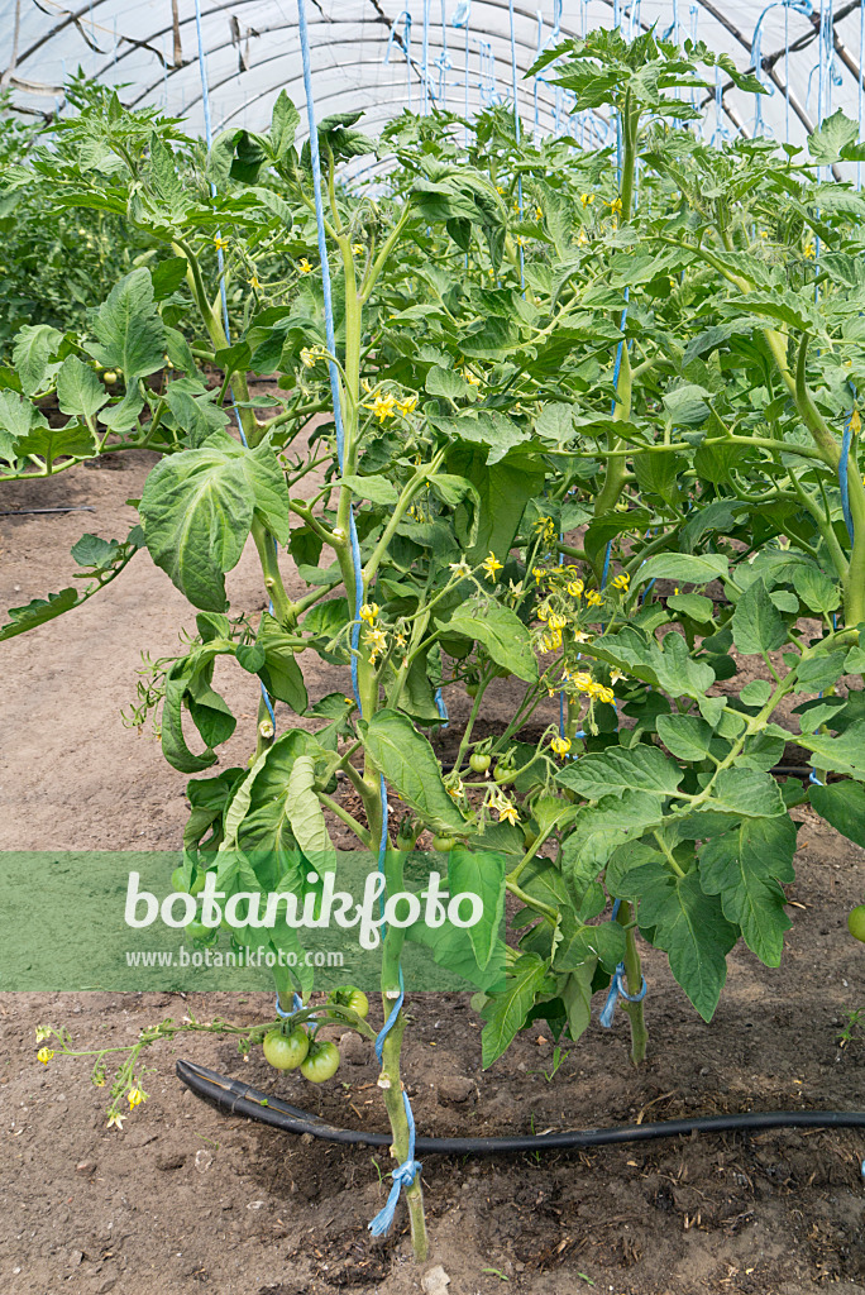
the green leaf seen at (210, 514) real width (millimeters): 126
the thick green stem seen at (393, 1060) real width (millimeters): 15
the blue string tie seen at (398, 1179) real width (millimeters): 21
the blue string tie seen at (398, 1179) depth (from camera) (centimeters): 142.9
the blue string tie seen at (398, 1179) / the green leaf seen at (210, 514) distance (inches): 27.5
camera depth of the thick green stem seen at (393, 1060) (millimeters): 1407
